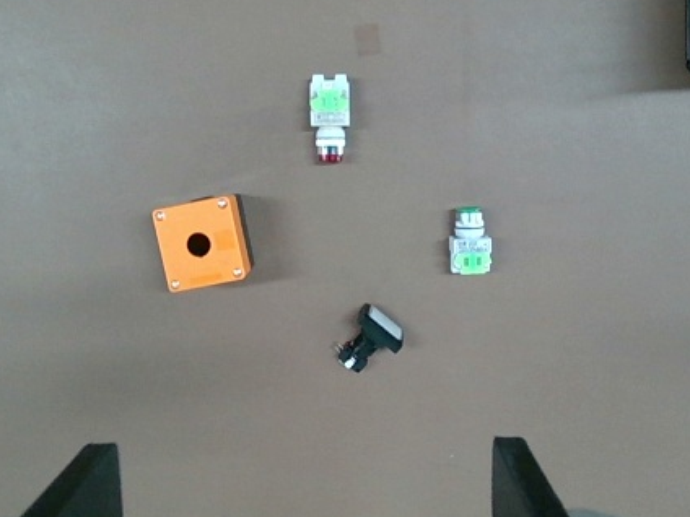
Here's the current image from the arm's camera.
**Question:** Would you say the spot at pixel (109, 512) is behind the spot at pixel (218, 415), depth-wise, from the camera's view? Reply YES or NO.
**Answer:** NO

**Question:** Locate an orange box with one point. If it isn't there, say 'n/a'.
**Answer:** (200, 244)

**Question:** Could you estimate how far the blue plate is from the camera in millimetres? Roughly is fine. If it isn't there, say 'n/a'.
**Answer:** n/a

